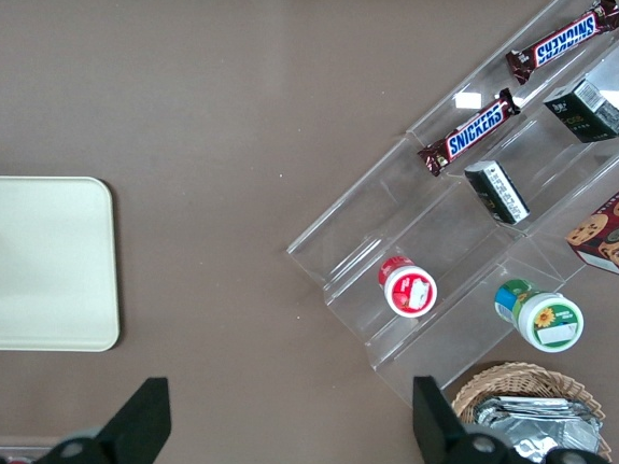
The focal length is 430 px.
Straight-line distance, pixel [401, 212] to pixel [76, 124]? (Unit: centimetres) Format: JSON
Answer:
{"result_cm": 46.6}
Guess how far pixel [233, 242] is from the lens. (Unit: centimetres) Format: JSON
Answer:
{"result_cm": 61.8}
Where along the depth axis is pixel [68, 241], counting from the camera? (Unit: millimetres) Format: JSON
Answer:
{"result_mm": 628}
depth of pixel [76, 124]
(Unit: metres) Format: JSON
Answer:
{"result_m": 0.605}
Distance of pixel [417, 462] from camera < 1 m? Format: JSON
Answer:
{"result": true}
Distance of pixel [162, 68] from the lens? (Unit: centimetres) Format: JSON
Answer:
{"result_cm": 58.8}
